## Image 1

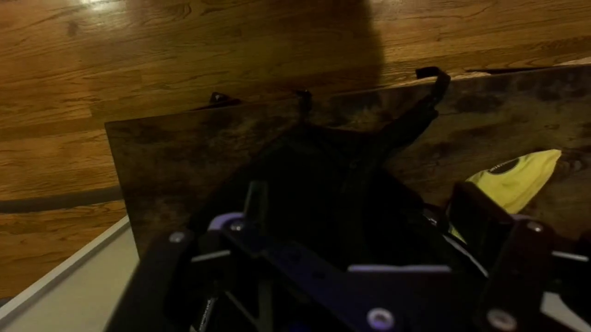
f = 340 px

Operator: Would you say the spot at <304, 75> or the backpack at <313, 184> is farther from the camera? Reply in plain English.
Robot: The spot at <304, 75> is further.
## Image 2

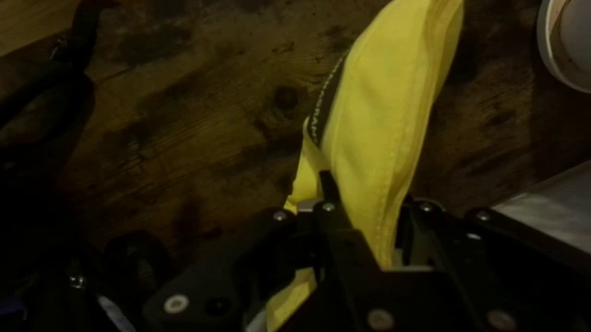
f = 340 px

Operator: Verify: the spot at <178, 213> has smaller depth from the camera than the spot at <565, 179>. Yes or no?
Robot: Yes.
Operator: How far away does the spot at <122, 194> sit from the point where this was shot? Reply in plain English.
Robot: It's about 34.9 centimeters away.
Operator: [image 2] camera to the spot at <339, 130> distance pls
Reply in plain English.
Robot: Depth: 15.9 centimeters.
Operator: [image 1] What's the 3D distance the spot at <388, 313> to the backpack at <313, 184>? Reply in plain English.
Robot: approx 44.2 centimeters
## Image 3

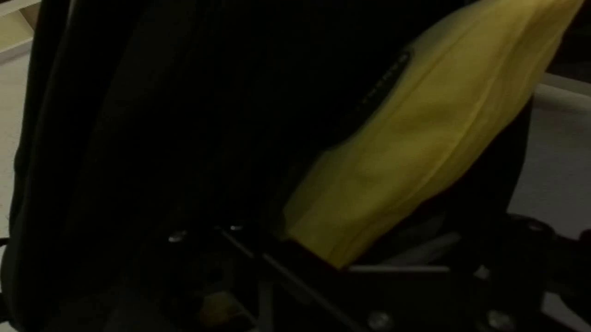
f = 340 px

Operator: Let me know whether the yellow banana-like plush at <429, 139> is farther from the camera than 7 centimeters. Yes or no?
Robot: Yes.
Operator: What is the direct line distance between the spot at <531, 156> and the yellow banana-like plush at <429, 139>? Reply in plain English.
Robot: It comes to 17.5 centimeters.
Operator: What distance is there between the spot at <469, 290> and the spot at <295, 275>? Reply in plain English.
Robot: roughly 4.5 centimeters
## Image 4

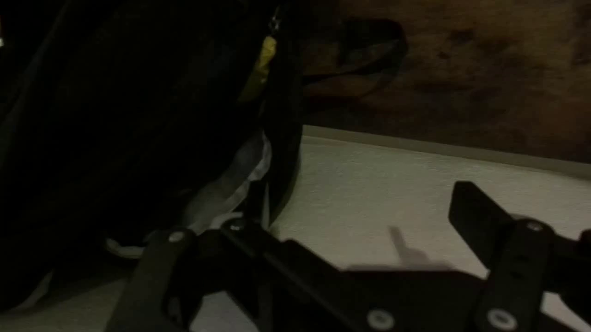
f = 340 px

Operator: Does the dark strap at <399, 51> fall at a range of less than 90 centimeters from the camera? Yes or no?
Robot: Yes.
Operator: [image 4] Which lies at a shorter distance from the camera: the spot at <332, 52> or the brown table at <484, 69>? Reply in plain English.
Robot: I'd say the brown table at <484, 69>.
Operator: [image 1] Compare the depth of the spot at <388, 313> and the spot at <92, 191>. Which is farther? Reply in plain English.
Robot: The farther one is the spot at <92, 191>.
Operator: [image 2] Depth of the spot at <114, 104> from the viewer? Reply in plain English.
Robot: About 32.4 centimeters from the camera.
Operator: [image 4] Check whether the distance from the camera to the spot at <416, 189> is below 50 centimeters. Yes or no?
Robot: Yes.
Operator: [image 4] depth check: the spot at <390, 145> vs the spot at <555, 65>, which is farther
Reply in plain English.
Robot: My answer is the spot at <390, 145>.
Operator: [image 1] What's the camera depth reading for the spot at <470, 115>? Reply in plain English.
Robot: I'd say 53.1 centimeters.
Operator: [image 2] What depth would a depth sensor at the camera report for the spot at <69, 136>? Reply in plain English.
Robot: Depth: 32.5 centimeters.
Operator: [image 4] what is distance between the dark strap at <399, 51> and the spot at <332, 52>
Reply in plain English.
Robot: My estimate is 7.6 centimeters.
